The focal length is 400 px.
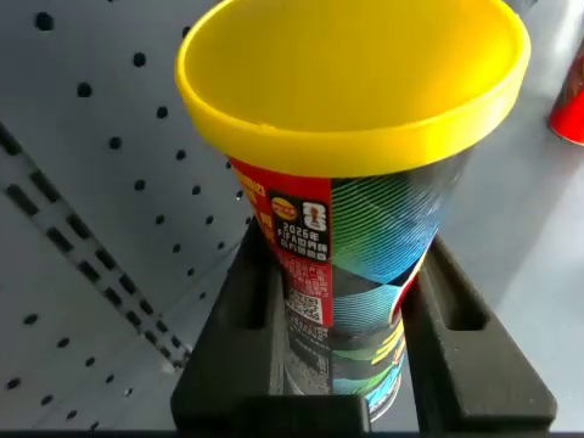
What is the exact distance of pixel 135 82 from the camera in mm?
178

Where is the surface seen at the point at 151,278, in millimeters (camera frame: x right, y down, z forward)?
(-80, 34, 230)

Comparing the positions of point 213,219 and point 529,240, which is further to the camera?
point 529,240

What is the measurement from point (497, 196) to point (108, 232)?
304 mm

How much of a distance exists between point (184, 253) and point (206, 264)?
0.069 ft

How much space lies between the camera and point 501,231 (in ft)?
1.028

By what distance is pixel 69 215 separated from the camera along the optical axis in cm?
18.3

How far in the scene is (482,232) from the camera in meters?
0.316

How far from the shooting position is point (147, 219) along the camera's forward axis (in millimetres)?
212

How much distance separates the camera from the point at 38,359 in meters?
0.203

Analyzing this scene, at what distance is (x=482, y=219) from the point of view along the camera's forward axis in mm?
325

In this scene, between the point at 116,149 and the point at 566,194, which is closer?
the point at 116,149

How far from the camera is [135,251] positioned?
0.705 ft

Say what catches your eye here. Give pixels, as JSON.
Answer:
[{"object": "green can", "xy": [358, 181]}]

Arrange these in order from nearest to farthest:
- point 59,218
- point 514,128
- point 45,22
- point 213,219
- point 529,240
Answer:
point 45,22 < point 59,218 < point 213,219 < point 529,240 < point 514,128

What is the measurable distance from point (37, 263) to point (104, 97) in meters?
0.079

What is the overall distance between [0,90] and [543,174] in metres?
0.387

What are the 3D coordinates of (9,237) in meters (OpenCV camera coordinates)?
(-0.117, 0.008, 0.169)
